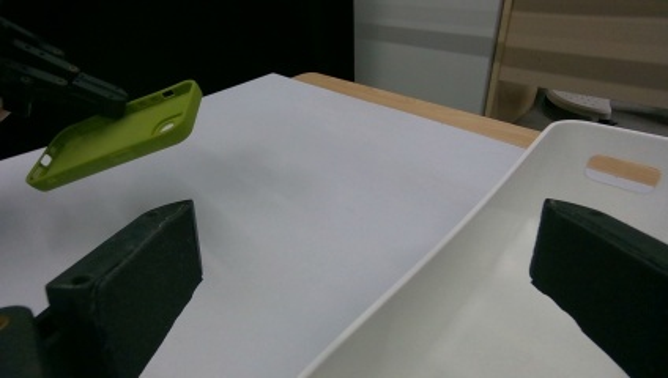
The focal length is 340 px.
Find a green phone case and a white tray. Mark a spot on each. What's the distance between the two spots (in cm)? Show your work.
Green phone case: pixel (103, 142), depth: about 28.7 cm
White tray: pixel (462, 322), depth: about 22.5 cm
Gap in the image plane: about 30.7 cm
Depth gap = 28.7 - 22.5 = 6.2 cm
Straight-line distance = sqrt(gap in the image plane^2 + depth gap^2) = sqrt(30.7^2 + 6.2^2) = 31.3 cm
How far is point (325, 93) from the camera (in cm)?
60.0
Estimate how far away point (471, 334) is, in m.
0.219
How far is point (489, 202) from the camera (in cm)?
18.7
